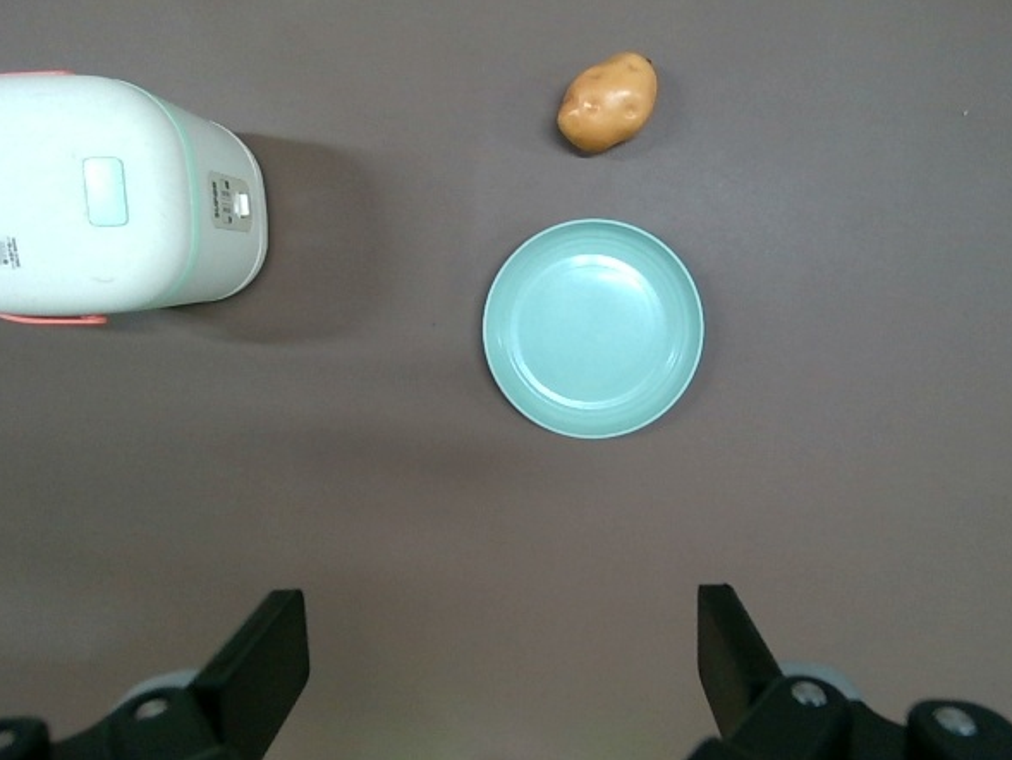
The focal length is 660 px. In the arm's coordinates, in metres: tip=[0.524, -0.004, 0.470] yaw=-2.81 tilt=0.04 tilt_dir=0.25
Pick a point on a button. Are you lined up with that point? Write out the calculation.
Button: pixel (105, 191)
Going straight down, the gripper lands at: (564, 346)
Error right in the picture ~ -0.297 m
Error up in the picture ~ 0.129 m
Picture right, in the arm's axes = (cos(yaw), sin(yaw)) = (cos(-2.81), sin(-2.81)) = (-0.946, -0.326)
Picture up, in the arm's axes = (-sin(yaw), cos(yaw)) = (0.326, -0.946)
Move = error right * picture right + error up * picture up = -0.297 * (-0.946, -0.326) + 0.129 * (0.326, -0.946) = (0.323, -0.025) m
Goal = tip + move = (0.524, -0.004) + (0.323, -0.025) = (0.847, -0.029) m
Length of the move = sqrt(0.323**2 + (-0.025)**2) = 0.324 m
Lined up (within 0.02 m)? 0.324 >= 0.02, so no
